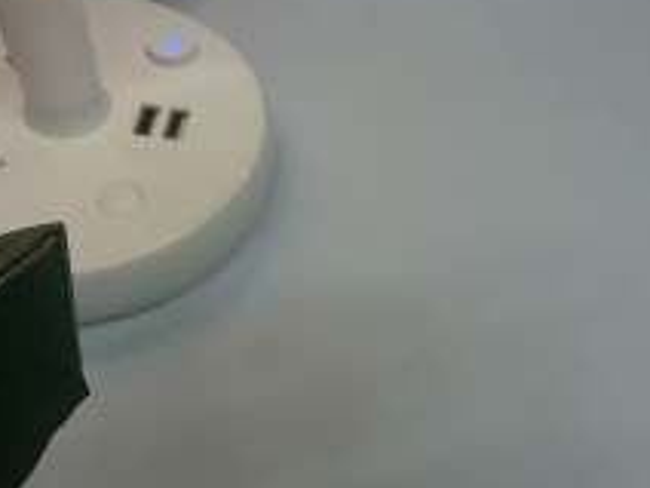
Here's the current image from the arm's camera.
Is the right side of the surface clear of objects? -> Yes, the right side of the surface is empty.
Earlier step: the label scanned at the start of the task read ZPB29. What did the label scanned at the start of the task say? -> The scanned label read ZPB29.
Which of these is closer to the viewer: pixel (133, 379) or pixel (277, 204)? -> pixel (133, 379)
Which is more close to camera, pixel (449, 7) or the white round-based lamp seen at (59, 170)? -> white round-based lamp seen at (59, 170)
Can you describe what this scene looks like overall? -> A white round base with an upright post, two dark slots and a glowing blue button sits on a plain, pale grey-blue surface. A dark, angular object pokes in at the lower left. The rest of the surface is mostly empty.
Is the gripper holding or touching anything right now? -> Nothing can be seen being held or touched by a gripper.
